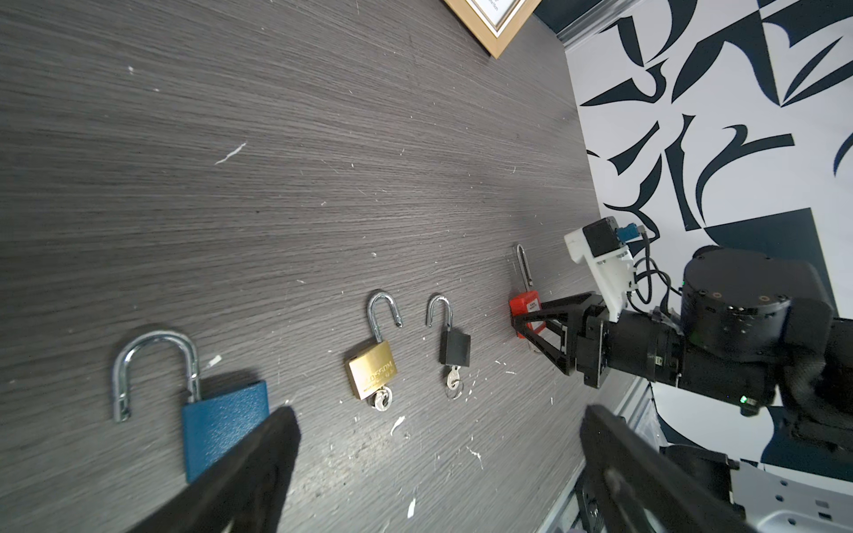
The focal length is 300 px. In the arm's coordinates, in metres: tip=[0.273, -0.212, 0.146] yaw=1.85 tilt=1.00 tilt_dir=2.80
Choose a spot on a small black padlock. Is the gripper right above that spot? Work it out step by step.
Small black padlock: pixel (454, 339)
Where the gripper would land: (291, 391)
Error right in the image ≈ 0.137 m
Error up in the image ≈ 0.031 m
Image right, in the arm's axes = (cos(yaw), sin(yaw)) = (cos(1.85), sin(1.85)) = (-0.276, 0.961)
Image up, in the arm's axes = (-sin(yaw), cos(yaw)) = (-0.961, -0.276)
Move = error right * image right + error up * image up = 0.137 * (-0.276, 0.961) + 0.031 * (-0.961, -0.276) = (-0.068, 0.123) m
Target = tip + move = (0.273, -0.212) + (-0.068, 0.123) = (0.205, -0.089) m
Distance to move = sqrt((-0.068)^2 + 0.123^2) = 0.141 m
Lined up (within 0.02 m)? 0.141 >= 0.02, so no
